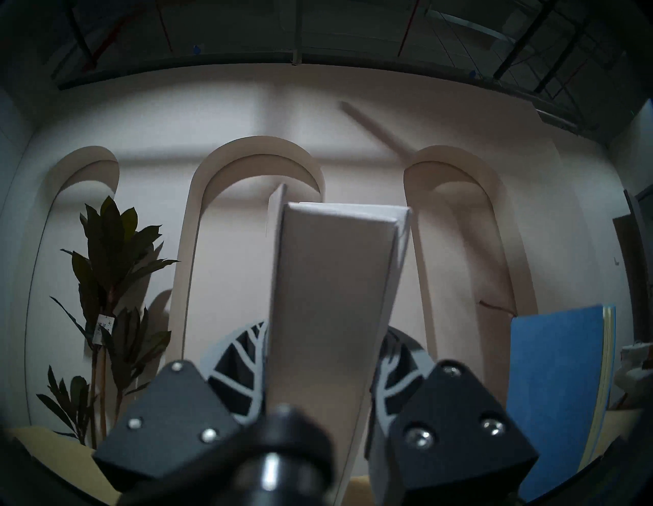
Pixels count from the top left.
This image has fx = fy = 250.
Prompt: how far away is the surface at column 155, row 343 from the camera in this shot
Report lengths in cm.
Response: It's roughly 101.5 centimeters from the lens.

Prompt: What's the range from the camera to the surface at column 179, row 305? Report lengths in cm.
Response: Depth: 126.5 centimeters.

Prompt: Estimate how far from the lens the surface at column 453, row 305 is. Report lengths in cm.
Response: Around 148.8 centimeters.

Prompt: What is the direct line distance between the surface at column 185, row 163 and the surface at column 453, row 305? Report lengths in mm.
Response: ~1886 millimeters

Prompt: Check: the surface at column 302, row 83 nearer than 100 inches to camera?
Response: yes

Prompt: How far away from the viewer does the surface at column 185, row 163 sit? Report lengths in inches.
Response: The surface at column 185, row 163 sits about 57.0 inches away.

